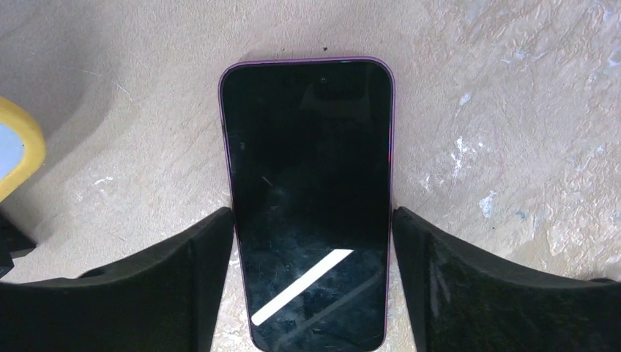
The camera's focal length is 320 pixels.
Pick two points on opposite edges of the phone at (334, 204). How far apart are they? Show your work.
Physical span ≈ 7.2 cm
Endpoints: (233, 206), (390, 203)
Apparent span = √((390 − 233)² + (206 − 203)²) = 157 px
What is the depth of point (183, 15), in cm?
12.8
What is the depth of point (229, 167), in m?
0.14
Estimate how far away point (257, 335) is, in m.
0.17
